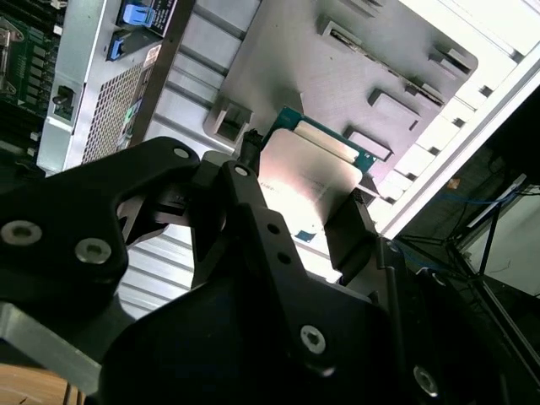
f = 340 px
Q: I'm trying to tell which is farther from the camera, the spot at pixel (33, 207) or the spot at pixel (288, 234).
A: the spot at pixel (288, 234)
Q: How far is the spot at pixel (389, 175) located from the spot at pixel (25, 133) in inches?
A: 16 inches
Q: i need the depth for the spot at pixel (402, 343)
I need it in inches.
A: 3 inches
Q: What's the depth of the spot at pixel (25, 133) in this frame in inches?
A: 14 inches
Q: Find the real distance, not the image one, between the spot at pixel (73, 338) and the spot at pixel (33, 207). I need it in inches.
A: 1 inch
